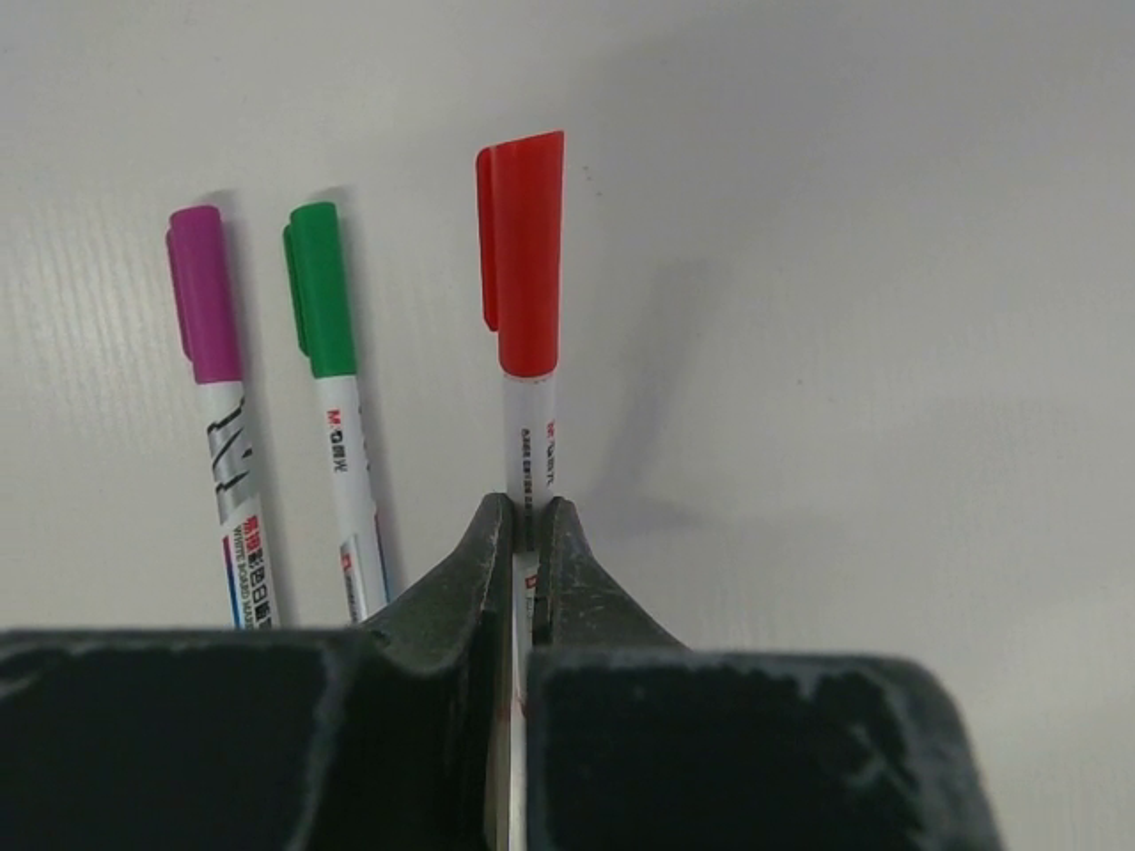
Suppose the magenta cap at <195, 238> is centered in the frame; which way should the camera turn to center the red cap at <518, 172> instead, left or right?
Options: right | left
right
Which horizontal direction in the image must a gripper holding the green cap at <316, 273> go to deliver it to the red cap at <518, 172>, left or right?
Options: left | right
right
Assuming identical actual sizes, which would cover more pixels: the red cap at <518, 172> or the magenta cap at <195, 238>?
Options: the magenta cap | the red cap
the red cap
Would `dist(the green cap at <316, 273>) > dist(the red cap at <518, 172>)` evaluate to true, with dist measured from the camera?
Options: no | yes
yes
